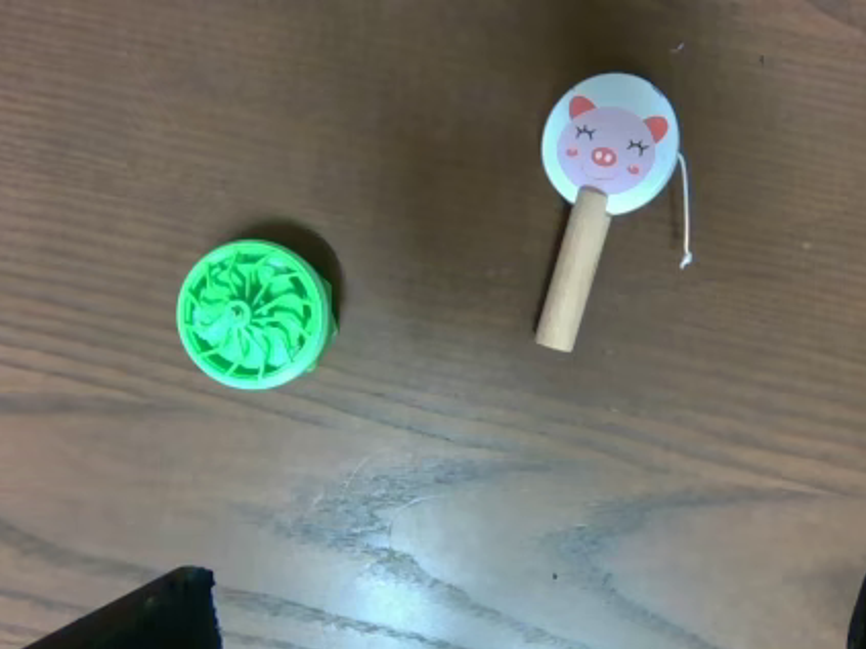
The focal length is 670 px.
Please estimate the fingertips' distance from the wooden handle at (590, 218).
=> 17.0 cm
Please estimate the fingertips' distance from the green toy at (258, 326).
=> 16.8 cm
